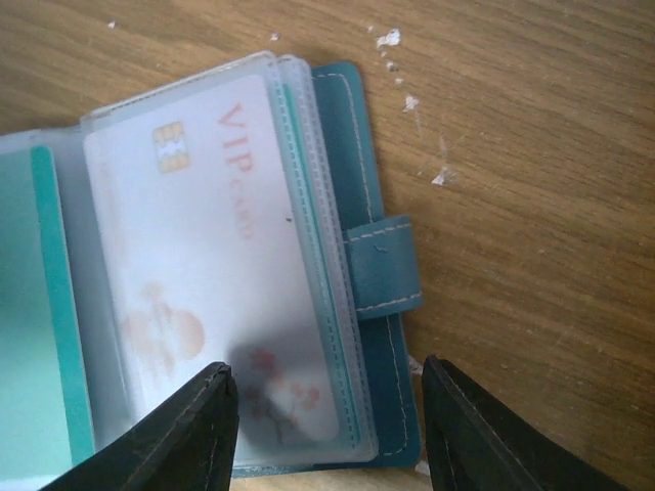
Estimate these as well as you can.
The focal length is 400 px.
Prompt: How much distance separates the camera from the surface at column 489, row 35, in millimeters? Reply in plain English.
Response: About 102 mm from the camera.

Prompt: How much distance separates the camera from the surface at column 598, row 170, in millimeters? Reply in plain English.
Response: About 98 mm from the camera.

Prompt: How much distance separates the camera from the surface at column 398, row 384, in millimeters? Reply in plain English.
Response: About 102 mm from the camera.

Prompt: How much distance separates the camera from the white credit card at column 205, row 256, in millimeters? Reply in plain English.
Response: About 96 mm from the camera.

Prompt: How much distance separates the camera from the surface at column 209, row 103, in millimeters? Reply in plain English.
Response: About 94 mm from the camera.

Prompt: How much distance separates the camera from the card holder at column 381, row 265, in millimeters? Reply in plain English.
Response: About 94 mm from the camera.

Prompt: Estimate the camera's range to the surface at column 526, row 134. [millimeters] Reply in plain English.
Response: The surface at column 526, row 134 sits about 100 mm away.

